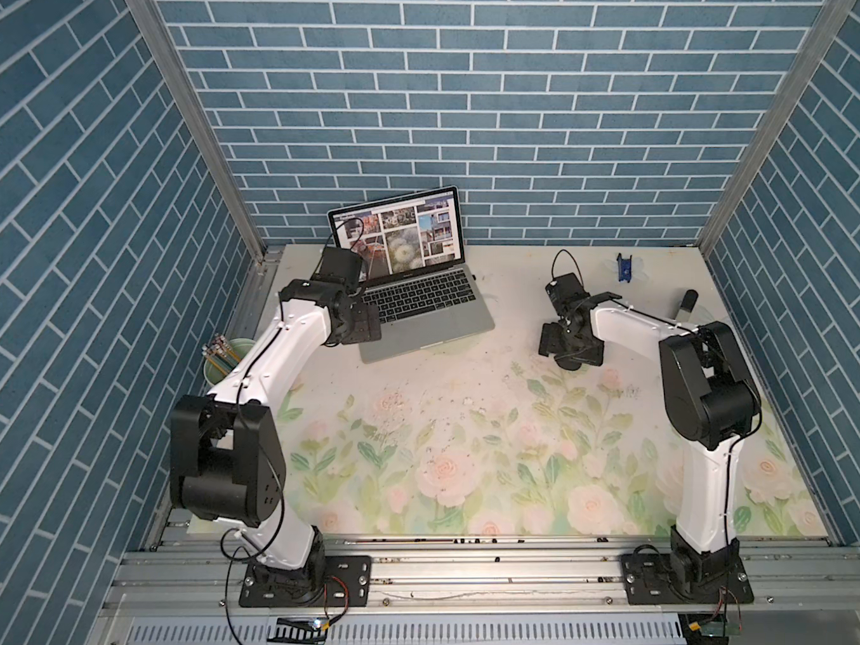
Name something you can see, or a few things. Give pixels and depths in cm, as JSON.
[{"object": "blue binder clip", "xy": [625, 265], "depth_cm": 117.4}]
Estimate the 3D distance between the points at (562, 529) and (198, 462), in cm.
60.8
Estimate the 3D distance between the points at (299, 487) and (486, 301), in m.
0.56
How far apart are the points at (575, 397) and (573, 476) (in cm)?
16.1
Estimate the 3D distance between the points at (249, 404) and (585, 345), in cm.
59.5
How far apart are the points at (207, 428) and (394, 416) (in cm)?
47.9
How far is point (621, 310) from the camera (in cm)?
70.7
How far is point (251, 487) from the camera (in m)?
0.45
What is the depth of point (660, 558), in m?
0.77
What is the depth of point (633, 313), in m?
0.69
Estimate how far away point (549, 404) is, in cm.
95.4
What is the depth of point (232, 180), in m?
1.09
